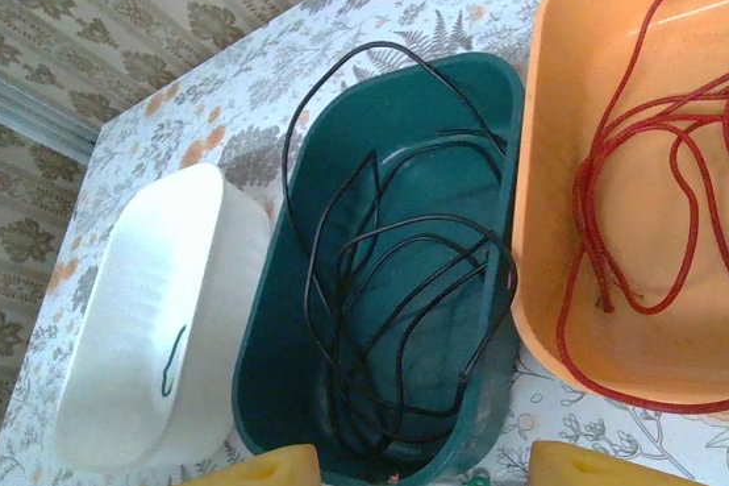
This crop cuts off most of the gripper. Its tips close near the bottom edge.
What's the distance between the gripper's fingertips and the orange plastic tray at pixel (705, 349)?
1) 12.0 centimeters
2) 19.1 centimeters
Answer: 2)
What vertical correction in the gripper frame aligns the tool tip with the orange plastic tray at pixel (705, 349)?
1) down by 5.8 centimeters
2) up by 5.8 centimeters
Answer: 1)
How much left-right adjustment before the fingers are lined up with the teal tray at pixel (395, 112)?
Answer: Left by 1.5 centimeters
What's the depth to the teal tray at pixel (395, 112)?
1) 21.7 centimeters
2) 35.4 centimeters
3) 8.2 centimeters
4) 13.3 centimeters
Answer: 2)
